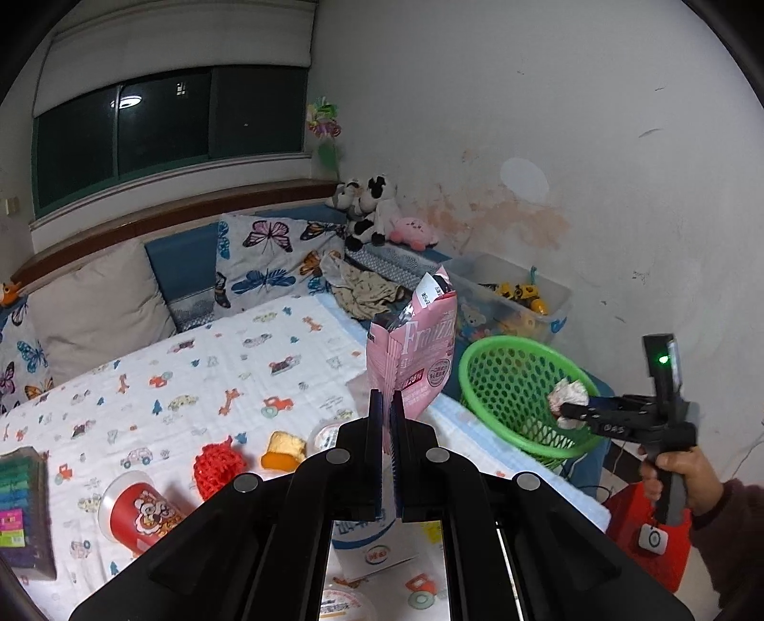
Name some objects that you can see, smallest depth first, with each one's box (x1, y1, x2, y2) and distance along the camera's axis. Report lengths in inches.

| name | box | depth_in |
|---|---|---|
| red mesh ball | [193, 436, 247, 501] | 9.0 |
| green plastic basket | [458, 336, 601, 469] | 21.8 |
| clear plastic storage box | [444, 254, 571, 343] | 35.4 |
| butterfly print pillow | [214, 214, 344, 318] | 43.1 |
| colorful pinwheel | [306, 97, 341, 181] | 47.5 |
| pink plush toy | [388, 217, 438, 252] | 49.2 |
| panda plush toy | [345, 174, 400, 251] | 52.5 |

